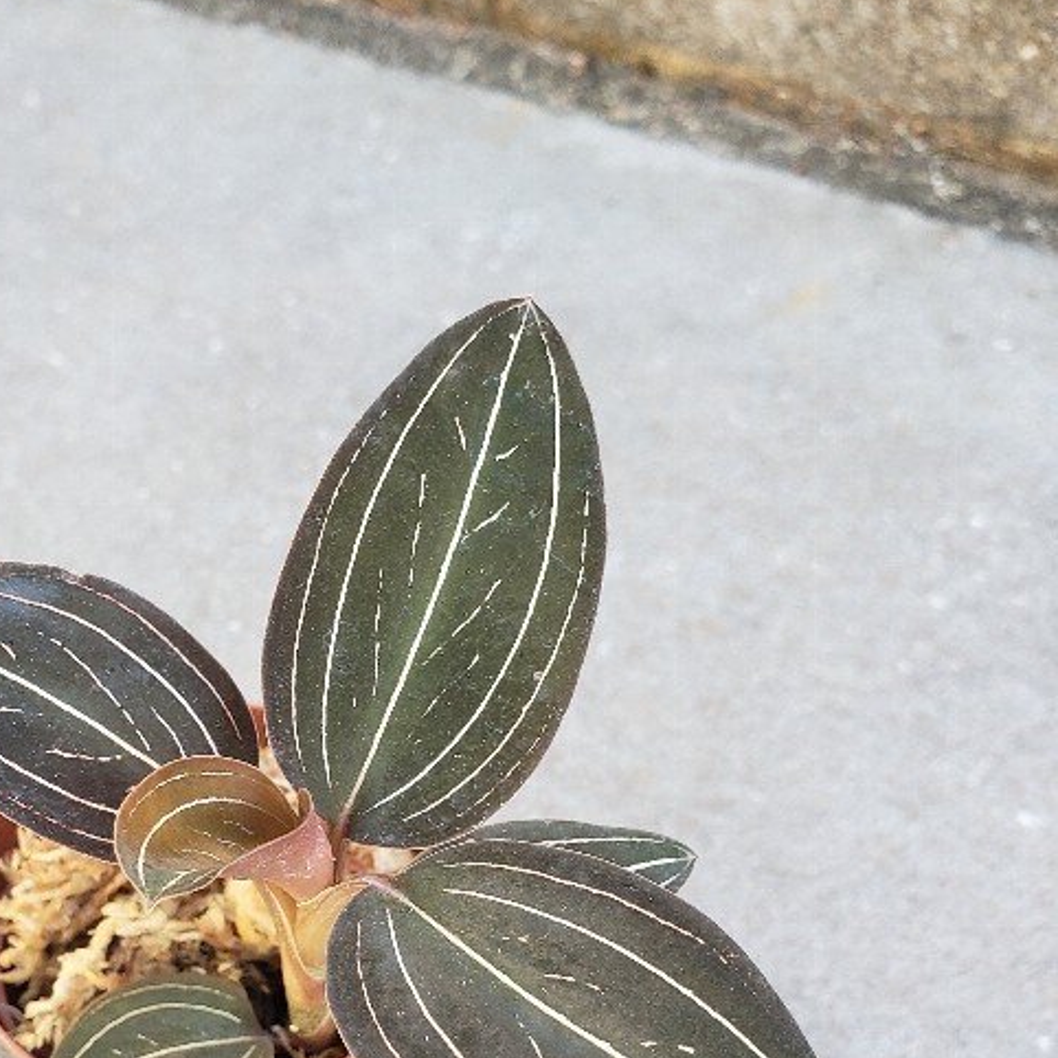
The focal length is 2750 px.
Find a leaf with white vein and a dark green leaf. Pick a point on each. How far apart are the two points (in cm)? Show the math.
Leaf with white vein: pixel (440, 587), depth ≈ 37.6 cm
Dark green leaf: pixel (598, 1050), depth ≈ 36.0 cm
Gap in the image plane ≈ 6.5 cm
Depth gap = 37.6 - 36.0 = 1.6 cm
Straight-line distance = sqrt(gap in the image plane^2 + depth gap^2) = sqrt(6.5^2 + 1.6^2) = 6.7 cm
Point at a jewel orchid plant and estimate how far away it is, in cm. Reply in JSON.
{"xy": [383, 819], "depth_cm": 38.7}
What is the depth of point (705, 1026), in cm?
35.9
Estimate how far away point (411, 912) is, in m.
0.380
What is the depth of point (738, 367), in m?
0.641
